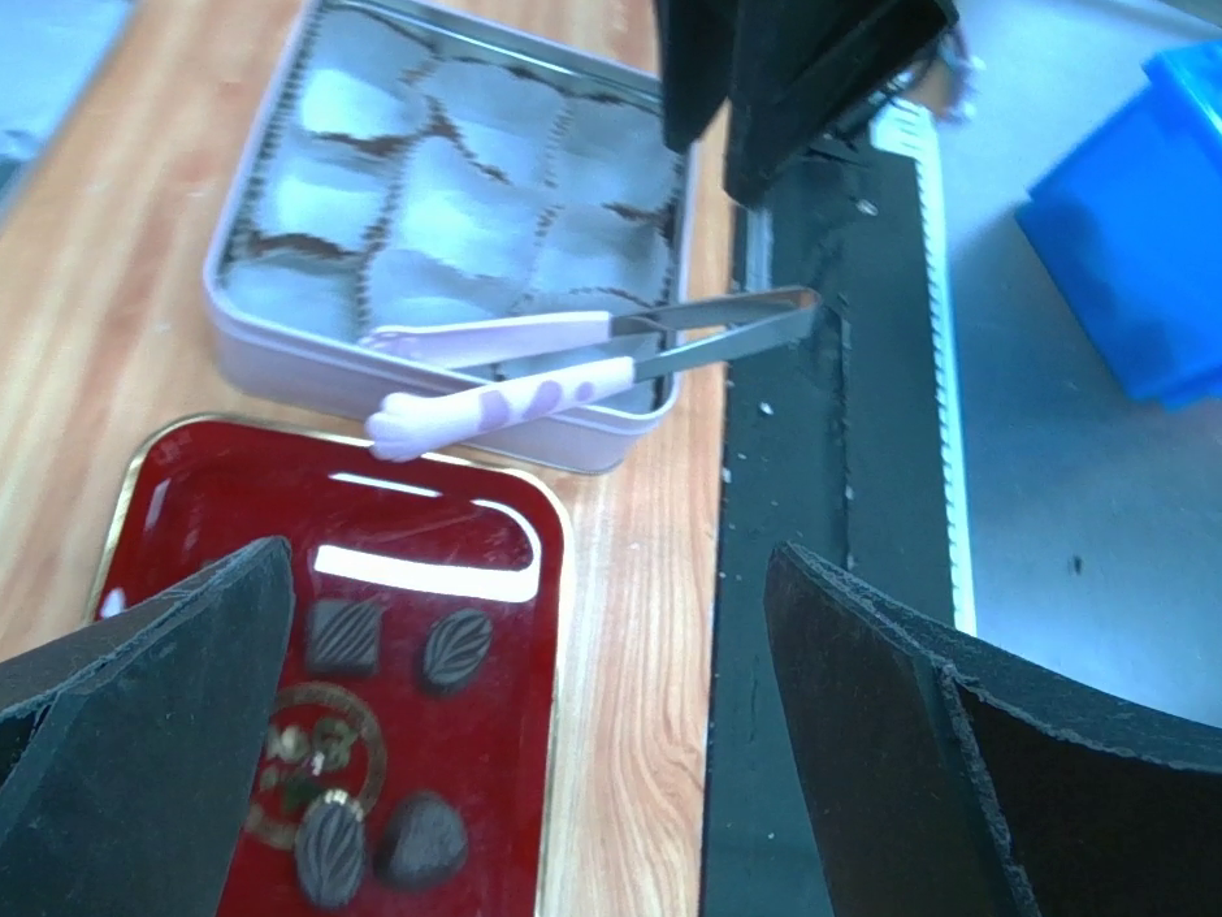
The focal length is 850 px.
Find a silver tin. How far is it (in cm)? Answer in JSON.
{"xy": [334, 368], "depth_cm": 31.3}
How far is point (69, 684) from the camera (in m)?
0.083
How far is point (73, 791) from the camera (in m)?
0.078
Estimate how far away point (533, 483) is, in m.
0.340
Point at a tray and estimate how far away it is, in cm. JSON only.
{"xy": [235, 515], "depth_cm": 32.3}
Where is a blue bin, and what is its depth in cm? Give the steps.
Location: (1192, 241)
Endpoints: (1184, 47), (1184, 405)
Apparent span = 405 − 47 = 358 px
True span ≈ 17.9 cm
Depth = focal length × true span / apparent span = 850 × 17.9 / 358 = 42.5 cm
